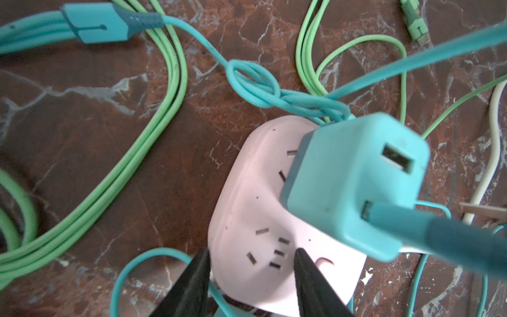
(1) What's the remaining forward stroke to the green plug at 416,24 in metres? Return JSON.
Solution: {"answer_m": 0.130}
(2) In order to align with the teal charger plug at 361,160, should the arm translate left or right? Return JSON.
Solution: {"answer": "right"}
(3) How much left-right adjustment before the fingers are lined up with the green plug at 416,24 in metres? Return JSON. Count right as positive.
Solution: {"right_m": 0.150}
